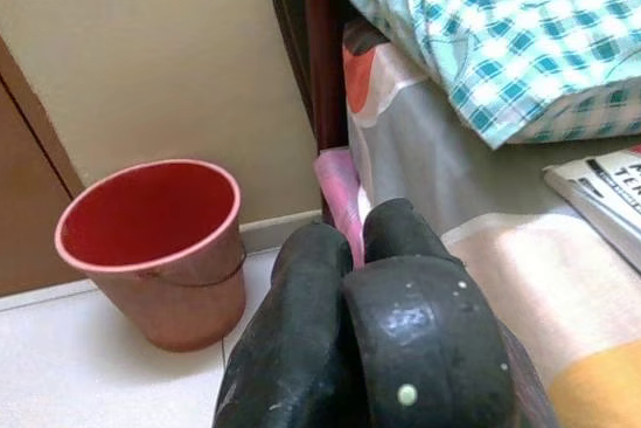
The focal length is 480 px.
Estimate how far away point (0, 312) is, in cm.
101.0
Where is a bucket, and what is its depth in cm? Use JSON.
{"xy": [190, 282], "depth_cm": 77.9}
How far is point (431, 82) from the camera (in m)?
0.46
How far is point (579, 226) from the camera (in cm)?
33.1
